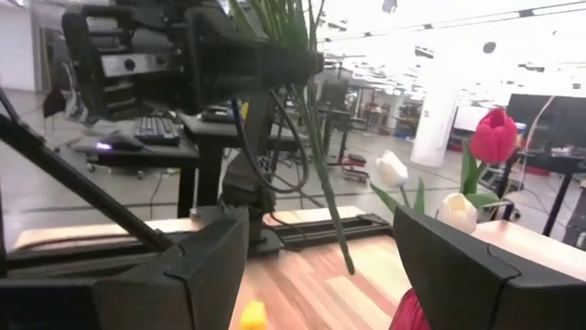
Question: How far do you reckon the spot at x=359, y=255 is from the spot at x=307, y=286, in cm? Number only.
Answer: 17.4

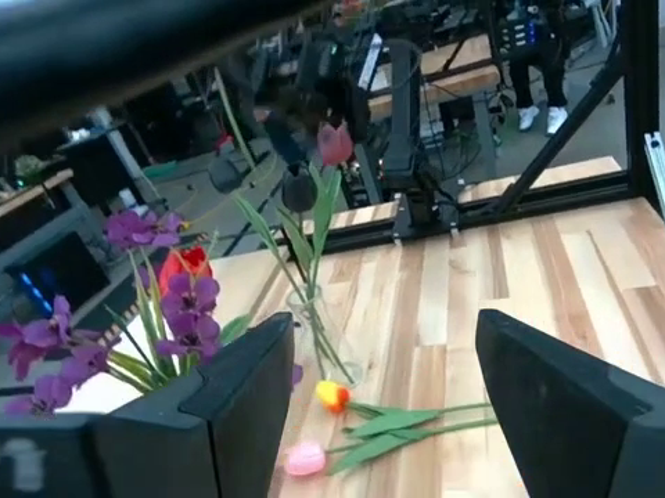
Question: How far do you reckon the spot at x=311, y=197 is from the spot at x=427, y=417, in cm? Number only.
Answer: 28.1

